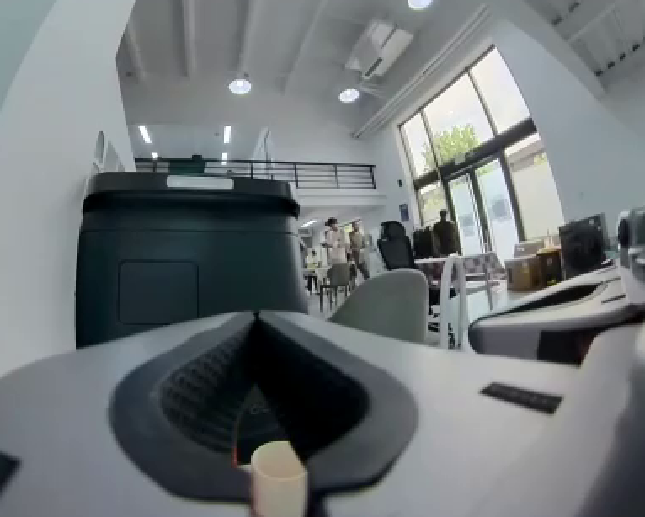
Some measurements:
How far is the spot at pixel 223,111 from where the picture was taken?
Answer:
Somewhere near 4.711 m.
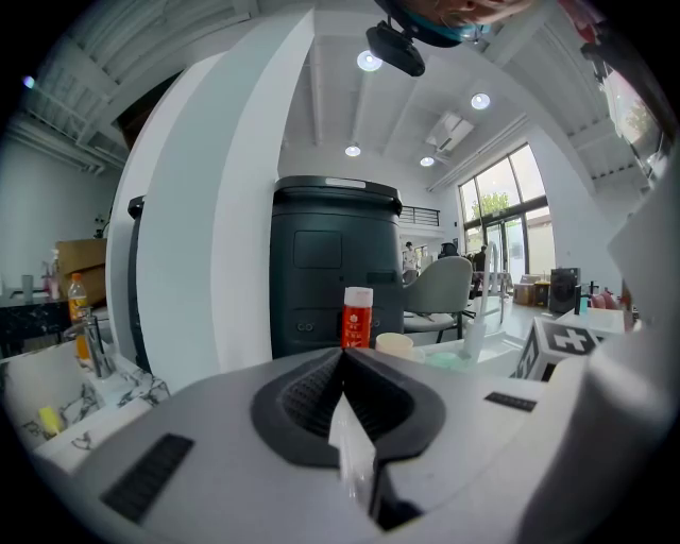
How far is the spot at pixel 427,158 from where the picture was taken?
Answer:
Somewhere near 4.485 m.
